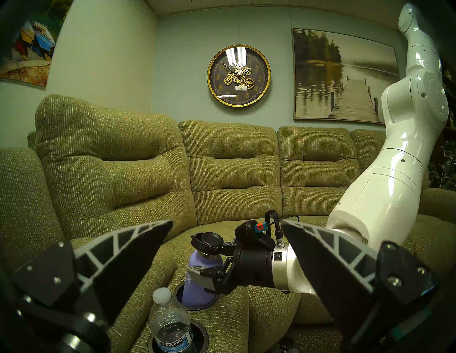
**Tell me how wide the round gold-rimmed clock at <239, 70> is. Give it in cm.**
59.8

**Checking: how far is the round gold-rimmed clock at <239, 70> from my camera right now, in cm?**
157.6

